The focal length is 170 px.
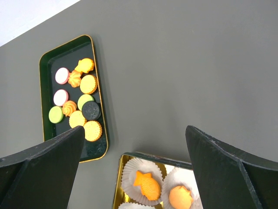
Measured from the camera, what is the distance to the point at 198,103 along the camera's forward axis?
0.33 meters

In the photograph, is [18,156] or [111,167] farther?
[111,167]

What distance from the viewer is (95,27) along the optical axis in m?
0.46

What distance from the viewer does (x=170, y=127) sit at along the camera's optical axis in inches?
13.57

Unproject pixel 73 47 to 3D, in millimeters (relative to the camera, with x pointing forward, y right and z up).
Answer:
(470, -180, 161)

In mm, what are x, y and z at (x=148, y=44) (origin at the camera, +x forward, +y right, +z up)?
(393, 22, 142)

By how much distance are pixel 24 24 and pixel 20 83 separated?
0.19m

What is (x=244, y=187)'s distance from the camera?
0.225 feet

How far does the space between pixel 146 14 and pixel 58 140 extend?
0.39 metres

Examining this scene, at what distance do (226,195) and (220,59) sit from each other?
307 mm

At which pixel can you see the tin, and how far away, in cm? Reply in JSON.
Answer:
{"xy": [119, 183], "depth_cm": 32.7}

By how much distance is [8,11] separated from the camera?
0.48 m

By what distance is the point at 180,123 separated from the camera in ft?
1.11

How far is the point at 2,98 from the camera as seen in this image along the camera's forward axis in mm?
548

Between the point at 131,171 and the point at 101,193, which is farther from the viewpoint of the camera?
the point at 101,193

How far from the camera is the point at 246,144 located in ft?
0.96

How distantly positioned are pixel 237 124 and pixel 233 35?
174 mm

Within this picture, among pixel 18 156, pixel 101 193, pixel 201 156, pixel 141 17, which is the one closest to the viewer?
pixel 18 156
